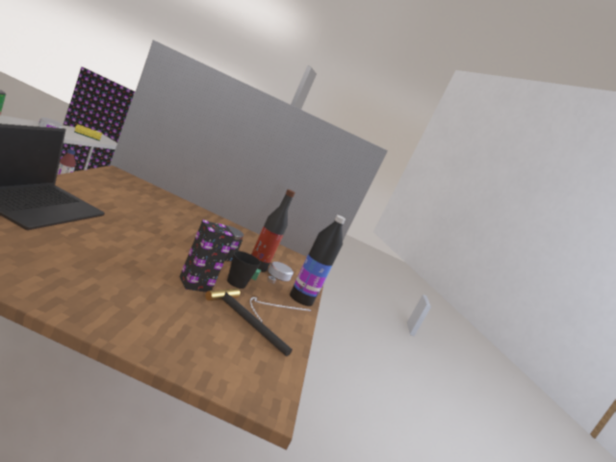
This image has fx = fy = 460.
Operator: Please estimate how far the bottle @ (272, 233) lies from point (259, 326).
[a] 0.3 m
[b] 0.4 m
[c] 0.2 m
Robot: b
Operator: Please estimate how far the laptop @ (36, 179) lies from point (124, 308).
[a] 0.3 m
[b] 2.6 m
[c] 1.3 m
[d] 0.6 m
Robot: d
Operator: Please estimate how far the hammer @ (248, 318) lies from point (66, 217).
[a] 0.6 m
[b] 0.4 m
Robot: a
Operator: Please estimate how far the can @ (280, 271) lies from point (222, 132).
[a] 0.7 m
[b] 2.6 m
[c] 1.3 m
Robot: a
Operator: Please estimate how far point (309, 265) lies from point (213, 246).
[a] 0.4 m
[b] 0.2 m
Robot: a
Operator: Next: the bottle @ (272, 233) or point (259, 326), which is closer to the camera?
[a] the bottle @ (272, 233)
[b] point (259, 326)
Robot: b
